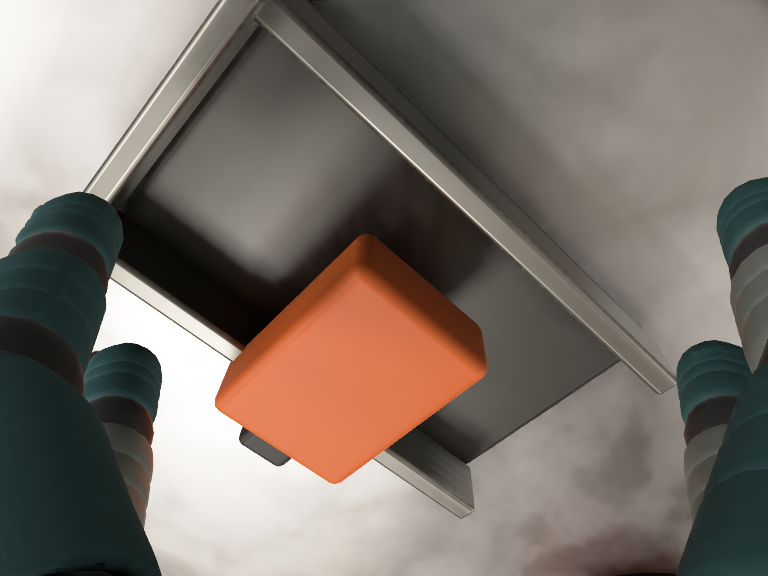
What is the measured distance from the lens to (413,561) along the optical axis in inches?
12.64

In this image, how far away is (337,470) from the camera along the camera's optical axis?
8.14 inches

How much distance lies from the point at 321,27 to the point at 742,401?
0.453ft

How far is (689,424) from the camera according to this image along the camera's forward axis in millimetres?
117

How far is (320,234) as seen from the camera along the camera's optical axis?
0.21 m

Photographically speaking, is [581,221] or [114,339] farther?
[114,339]

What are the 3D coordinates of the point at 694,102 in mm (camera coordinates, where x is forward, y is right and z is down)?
(193, 100, -60)

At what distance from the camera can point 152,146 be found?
0.531 ft

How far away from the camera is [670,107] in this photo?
194 mm

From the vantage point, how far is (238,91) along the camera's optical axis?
0.18 meters

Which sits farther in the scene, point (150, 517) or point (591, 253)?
point (150, 517)

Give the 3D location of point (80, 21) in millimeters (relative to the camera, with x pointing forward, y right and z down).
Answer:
(188, -95, -83)

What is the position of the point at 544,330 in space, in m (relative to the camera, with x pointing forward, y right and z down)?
(0.226, 0.061, 0.016)

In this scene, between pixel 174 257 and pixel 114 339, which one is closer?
pixel 174 257

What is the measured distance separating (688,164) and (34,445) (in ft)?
0.68

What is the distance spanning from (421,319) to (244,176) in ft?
0.26

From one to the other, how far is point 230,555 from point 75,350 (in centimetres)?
28.0

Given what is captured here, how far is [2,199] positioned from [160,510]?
0.17 meters

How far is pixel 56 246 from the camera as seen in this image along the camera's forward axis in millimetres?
98

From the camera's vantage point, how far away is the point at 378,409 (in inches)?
7.54

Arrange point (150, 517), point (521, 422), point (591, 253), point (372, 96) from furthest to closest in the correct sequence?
point (150, 517) > point (521, 422) > point (591, 253) > point (372, 96)

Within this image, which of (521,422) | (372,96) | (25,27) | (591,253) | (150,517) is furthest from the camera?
(150,517)

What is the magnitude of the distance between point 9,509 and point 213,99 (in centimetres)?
15.9
